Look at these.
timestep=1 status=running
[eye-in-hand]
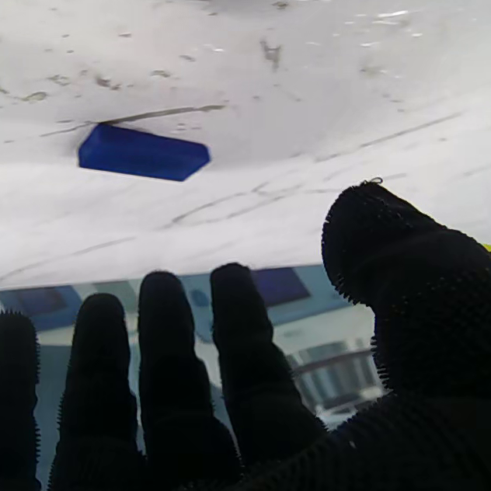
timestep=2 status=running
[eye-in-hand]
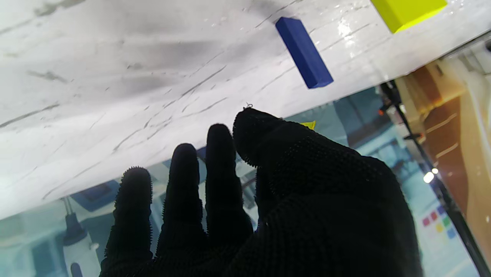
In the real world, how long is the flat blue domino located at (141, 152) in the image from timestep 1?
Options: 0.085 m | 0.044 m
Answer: 0.044 m
